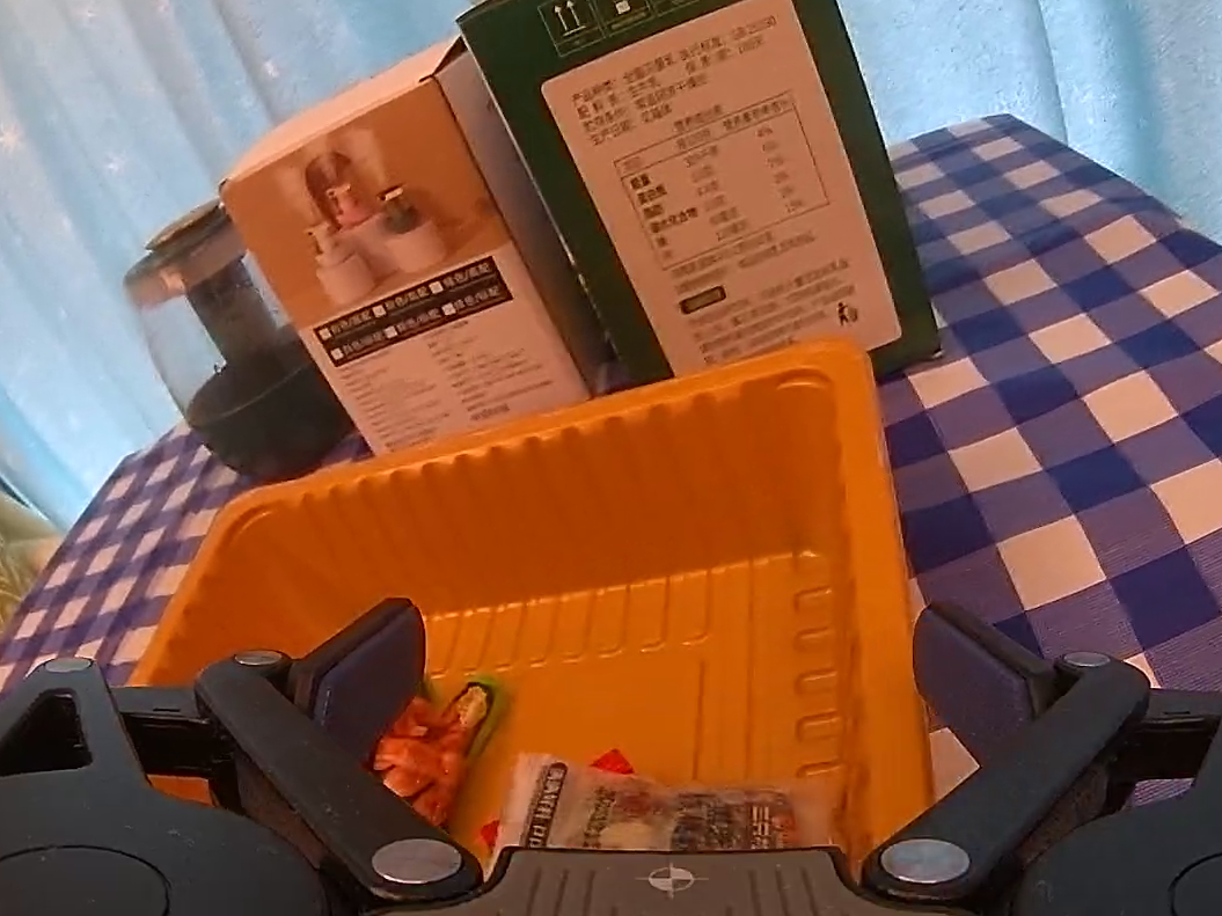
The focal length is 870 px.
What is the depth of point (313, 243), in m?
0.396
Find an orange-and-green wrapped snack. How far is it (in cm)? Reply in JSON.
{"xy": [436, 745], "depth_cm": 25.7}
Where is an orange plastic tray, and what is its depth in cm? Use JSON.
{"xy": [557, 461], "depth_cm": 29.1}
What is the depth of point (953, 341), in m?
0.359
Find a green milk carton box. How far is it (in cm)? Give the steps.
Pixel: (708, 183)
Edge pixels: (555, 229), (874, 113)
Apparent size = sqrt((874 - 555)^2 + (229 - 113)^2) = 339 px
True size ≈ 12.5 cm
Distance = focal length * true size / apparent size = 870 * 12.5 / 339 = 32.1 cm
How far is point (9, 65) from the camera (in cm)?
68.0
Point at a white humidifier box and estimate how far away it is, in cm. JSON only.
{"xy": [407, 287], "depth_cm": 40.8}
